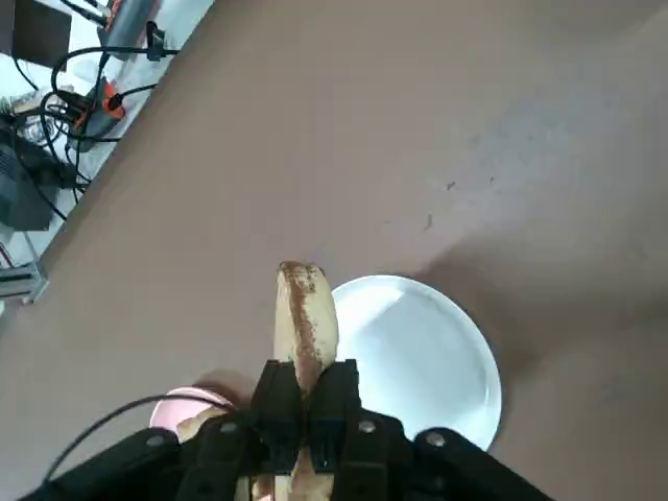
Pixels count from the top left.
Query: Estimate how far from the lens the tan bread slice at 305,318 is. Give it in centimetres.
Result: 13.8
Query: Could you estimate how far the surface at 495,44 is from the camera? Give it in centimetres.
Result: 30.3
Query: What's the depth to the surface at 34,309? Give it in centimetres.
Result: 69.1
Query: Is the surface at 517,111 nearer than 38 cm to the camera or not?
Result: Yes
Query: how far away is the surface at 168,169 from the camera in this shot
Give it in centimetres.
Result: 49.5
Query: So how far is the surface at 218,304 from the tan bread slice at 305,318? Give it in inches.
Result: 14.1
